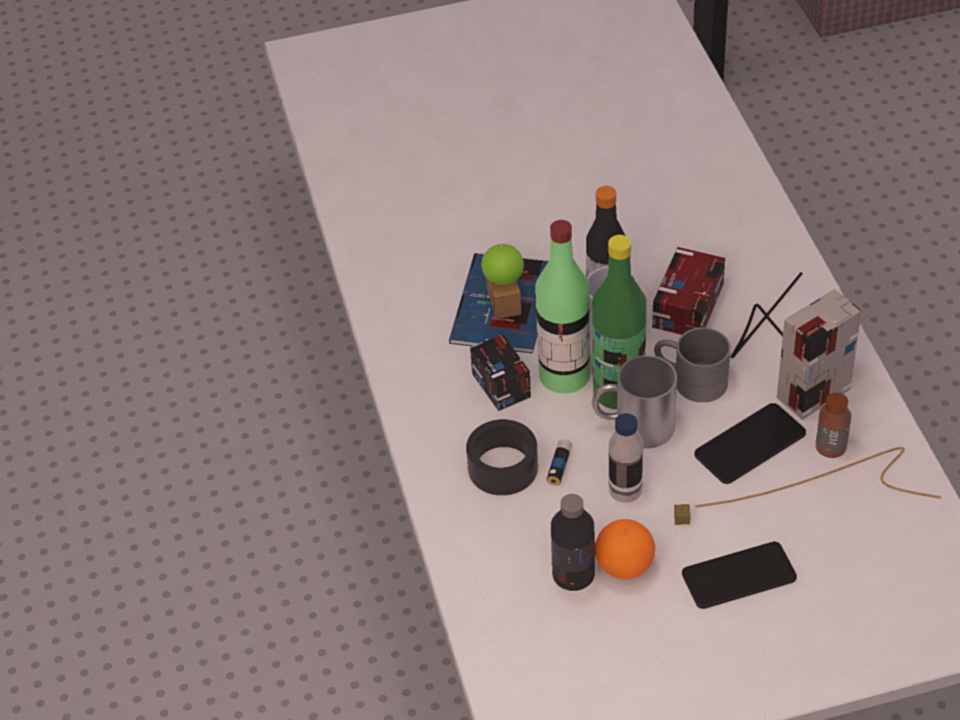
Prompt: I want to know how far the box located at column 504, row 299 is from the camera. Reply in plain English.
Response: Depth: 2.82 m.

Prompt: how far between the mug located at column 700, row 363 and the block located at column 682, row 514
Reply in plain English.
Response: Looks like 0.30 m.

Prompt: I'm wondering how far the battery located at column 559, row 462 is from the box located at column 504, row 299. Reply in plain English.
Response: Close to 0.31 m.

